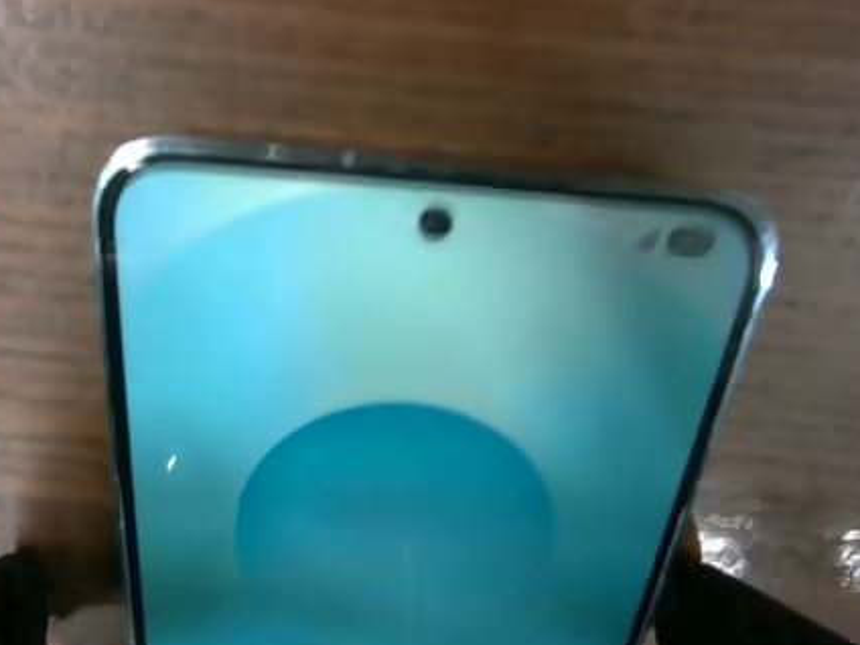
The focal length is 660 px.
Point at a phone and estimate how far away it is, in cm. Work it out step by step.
Position in the image: (424, 347)
Edges: (114, 432), (710, 432)
Size in pixels = 710 − 114 = 596 px
True size ≈ 7.1 cm
Distance from the camera = focal length × true size / size in pixels = 660 × 7.1 / 596 = 7.9 cm
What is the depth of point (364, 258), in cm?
7.0
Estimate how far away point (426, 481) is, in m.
0.080
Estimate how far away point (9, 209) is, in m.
0.076
